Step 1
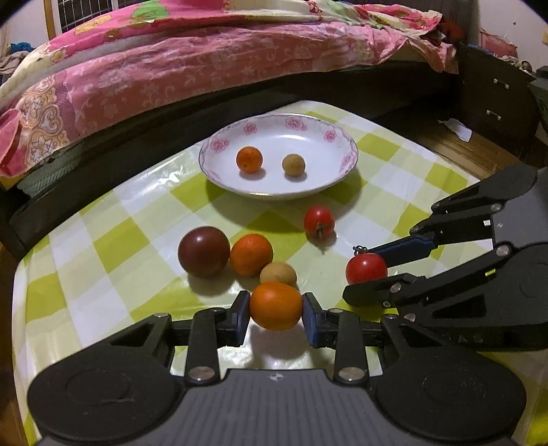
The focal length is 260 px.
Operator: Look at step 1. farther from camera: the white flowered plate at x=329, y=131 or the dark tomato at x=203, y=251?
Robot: The white flowered plate
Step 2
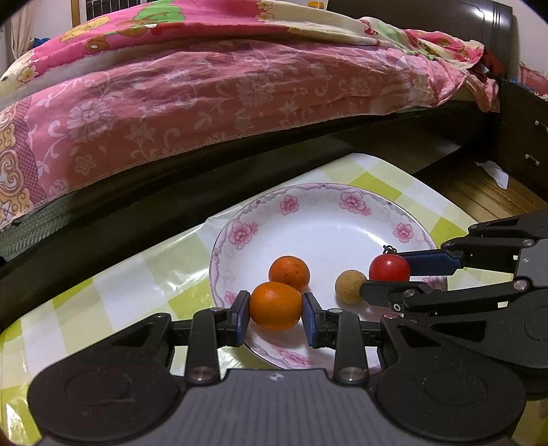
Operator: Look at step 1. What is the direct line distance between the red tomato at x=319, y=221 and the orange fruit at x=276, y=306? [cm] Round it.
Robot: 10cm
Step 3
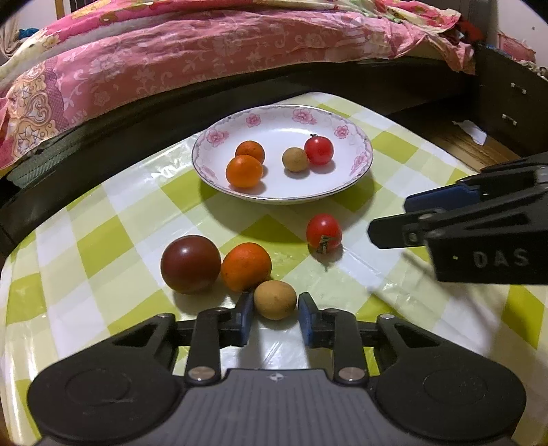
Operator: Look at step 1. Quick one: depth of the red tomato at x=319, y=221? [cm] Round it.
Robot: 21cm
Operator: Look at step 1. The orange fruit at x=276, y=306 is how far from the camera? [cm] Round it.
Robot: 14cm
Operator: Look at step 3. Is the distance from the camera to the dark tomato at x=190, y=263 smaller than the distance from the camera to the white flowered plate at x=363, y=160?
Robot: Yes
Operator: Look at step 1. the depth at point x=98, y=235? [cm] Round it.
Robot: 24cm
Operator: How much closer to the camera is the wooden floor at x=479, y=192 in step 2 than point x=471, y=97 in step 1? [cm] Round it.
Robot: 15cm
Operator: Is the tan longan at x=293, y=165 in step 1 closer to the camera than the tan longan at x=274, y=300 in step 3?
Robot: No
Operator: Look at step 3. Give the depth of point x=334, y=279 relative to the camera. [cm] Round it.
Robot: 18cm
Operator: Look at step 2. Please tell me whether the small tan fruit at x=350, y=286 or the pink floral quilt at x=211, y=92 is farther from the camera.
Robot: The pink floral quilt
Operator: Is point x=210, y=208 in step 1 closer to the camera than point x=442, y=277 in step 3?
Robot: No
